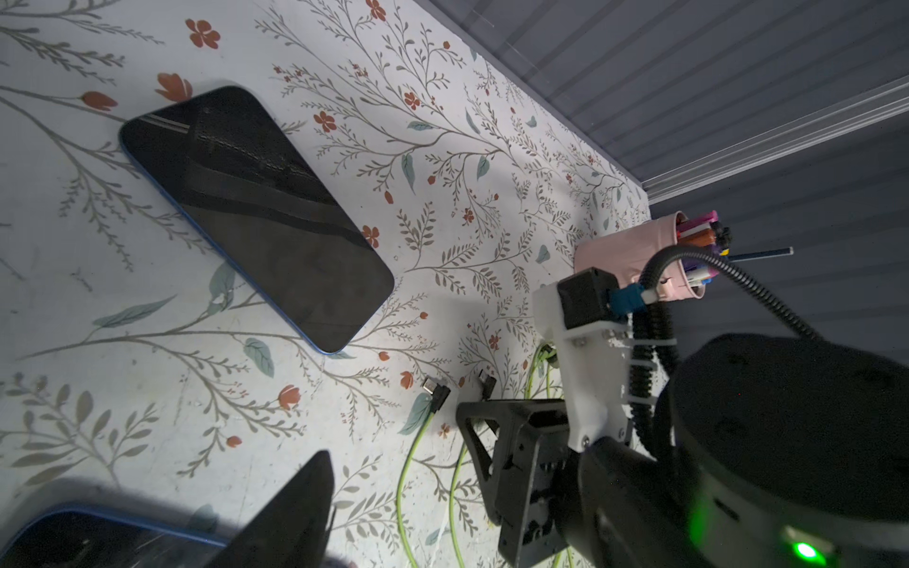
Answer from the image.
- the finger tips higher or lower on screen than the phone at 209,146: lower
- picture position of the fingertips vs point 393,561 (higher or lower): higher
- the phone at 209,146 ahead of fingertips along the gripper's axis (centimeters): 12
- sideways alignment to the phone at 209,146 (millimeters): 131 left
